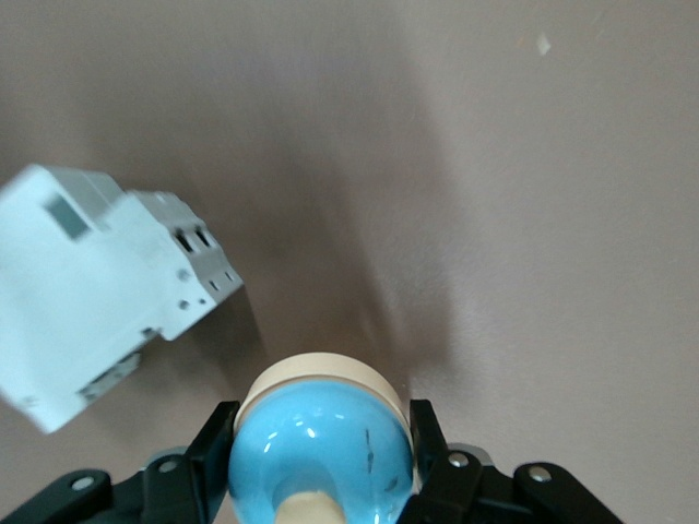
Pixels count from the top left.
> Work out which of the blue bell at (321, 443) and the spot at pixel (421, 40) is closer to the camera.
The blue bell at (321, 443)
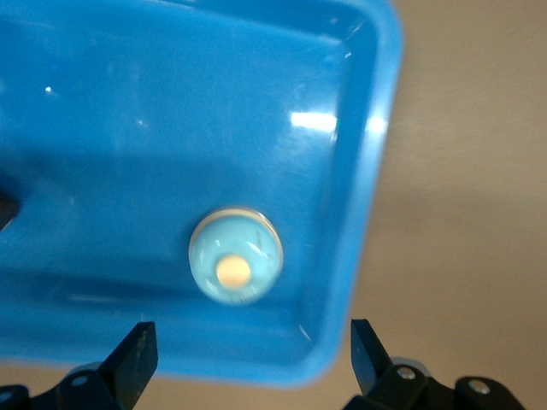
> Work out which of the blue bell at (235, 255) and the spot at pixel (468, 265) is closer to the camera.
The blue bell at (235, 255)
